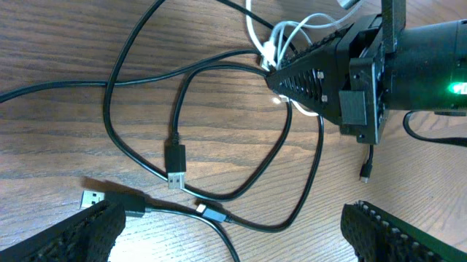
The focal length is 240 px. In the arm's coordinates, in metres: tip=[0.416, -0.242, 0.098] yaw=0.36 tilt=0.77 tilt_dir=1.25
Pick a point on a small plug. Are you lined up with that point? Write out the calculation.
Small plug: pixel (208, 213)
Where the gripper would land if lowered vertically: (163, 186)
Error right in the image ≈ 0.037 m
Error up in the image ≈ -0.024 m
Image right, in the arm's axes = (cos(yaw), sin(yaw)) = (cos(0.36), sin(0.36)) = (0.936, 0.352)
Image up, in the arm's axes = (-sin(yaw), cos(yaw)) = (-0.352, 0.936)
Move = error right × image right + error up × image up = 0.037 × (0.936, 0.352) + (-0.024) × (-0.352, 0.936) = (0.043, -0.009) m
Target = tip + move = (0.416, -0.242) + (0.043, -0.009) = (0.459, -0.251) m
Distance to move = √(0.043² + (-0.009)²) = 0.044 m
Lined up (within 0.02 m)? 0.044 ≥ 0.02, so no
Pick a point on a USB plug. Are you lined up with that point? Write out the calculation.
USB plug: pixel (174, 161)
Where the gripper would land if lowered vertically: (163, 186)
Error right in the image ≈ 0.005 m
Error up in the image ≈ 0.019 m
Image right, in the arm's axes = (cos(yaw), sin(yaw)) = (cos(0.36), sin(0.36)) = (0.936, 0.352)
Image up, in the arm's axes = (-sin(yaw), cos(yaw)) = (-0.352, 0.936)
Move = error right × image right + error up × image up = 0.005 × (0.936, 0.352) + 0.019 × (-0.352, 0.936) = (-0.002, 0.020) m
Target = tip + move = (0.416, -0.242) + (-0.002, 0.020) = (0.414, -0.222) m
Distance to move = √((-0.002)² + 0.020²) = 0.02010 m
Lined up (within 0.02 m)? 0.02010 ≥ 0.02, so no
